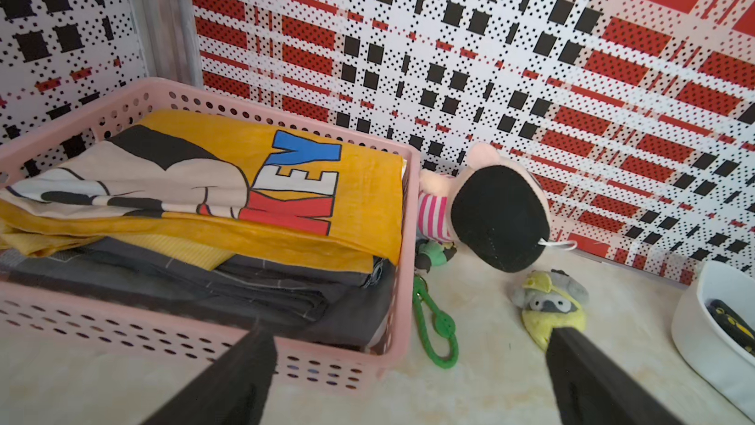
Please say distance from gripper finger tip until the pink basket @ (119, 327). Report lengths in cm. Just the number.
22.9

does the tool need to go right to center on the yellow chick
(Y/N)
Y

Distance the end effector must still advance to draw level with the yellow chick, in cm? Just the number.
16.5

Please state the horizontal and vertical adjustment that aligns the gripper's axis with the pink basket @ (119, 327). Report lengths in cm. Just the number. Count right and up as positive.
-19.4, -9.4

